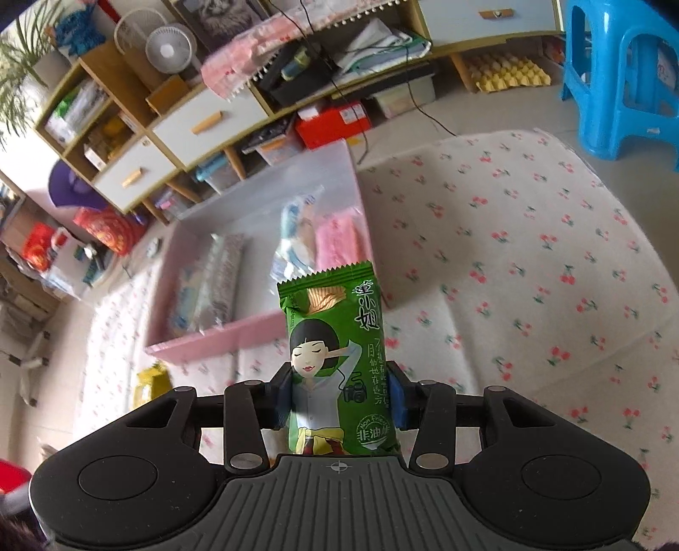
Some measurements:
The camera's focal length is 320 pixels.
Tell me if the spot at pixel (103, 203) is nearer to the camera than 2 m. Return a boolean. True
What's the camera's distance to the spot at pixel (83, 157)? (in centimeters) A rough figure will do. I'd estimate 84 cm.
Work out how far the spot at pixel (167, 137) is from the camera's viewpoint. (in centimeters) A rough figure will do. Roughly 84 cm.
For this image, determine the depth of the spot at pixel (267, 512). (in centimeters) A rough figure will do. Somewhere near 4 cm.
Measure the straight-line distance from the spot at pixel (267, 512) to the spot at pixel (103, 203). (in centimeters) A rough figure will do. Just about 149 cm.
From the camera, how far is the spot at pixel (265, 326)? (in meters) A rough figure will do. Roughly 0.25 m from the viewpoint.
